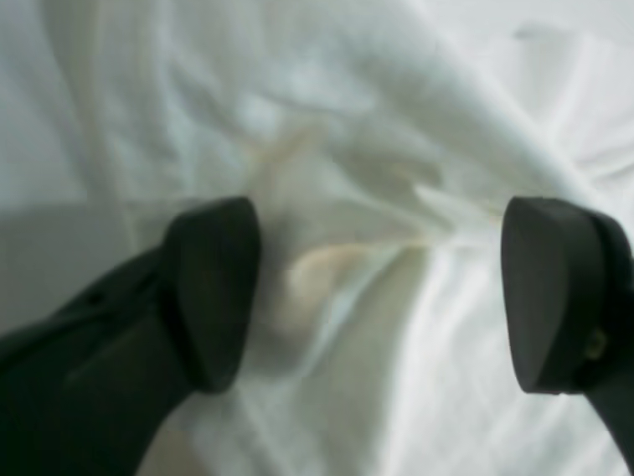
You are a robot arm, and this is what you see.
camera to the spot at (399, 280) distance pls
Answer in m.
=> 0.126
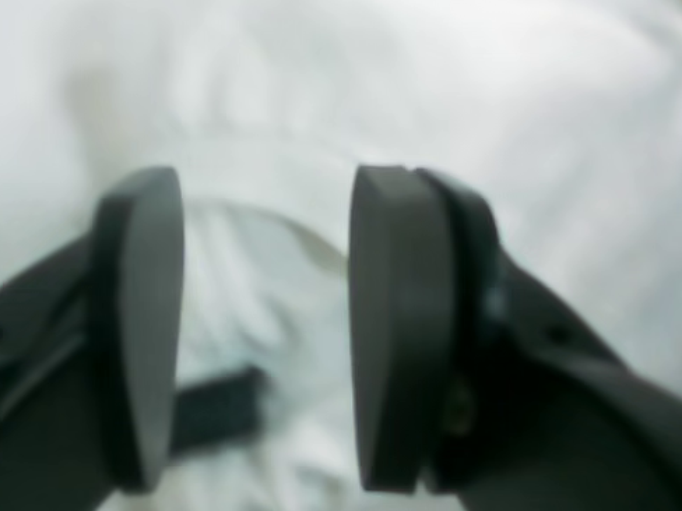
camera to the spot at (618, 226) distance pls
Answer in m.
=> 0.241
